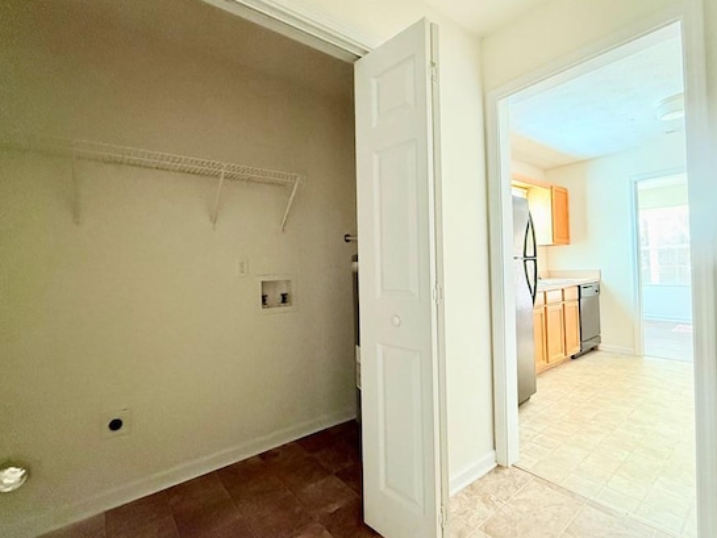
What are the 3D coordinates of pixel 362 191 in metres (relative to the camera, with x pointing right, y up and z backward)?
(0.02, 0.35, -1.47)

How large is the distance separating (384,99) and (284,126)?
3.95 feet

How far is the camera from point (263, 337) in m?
2.23

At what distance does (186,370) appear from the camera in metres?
1.96

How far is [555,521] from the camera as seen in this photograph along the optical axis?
4.87 ft

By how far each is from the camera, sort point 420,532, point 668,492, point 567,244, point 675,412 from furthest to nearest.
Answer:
point 567,244 → point 675,412 → point 668,492 → point 420,532

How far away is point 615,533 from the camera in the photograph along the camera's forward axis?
140 centimetres

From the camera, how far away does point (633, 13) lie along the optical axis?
4.54 feet

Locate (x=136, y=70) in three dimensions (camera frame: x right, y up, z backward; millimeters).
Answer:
(-1224, 1101, -1819)

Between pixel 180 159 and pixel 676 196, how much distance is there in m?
7.79

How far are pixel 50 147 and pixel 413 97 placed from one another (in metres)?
1.70

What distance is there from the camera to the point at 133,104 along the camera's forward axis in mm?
1817

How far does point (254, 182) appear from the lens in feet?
7.18

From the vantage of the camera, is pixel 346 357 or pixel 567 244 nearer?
pixel 346 357

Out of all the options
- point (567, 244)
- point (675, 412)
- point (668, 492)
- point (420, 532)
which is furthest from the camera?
point (567, 244)

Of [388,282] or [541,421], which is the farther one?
[541,421]

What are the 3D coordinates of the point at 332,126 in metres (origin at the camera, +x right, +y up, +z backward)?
(-0.20, 1.14, -2.58)

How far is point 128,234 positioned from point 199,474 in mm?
1427

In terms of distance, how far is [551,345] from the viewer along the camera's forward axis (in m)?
3.55

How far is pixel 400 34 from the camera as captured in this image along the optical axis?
127 cm

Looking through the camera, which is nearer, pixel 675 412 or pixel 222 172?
pixel 222 172

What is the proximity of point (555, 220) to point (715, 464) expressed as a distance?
11.7 feet

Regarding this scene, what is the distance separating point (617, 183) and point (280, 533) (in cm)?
503
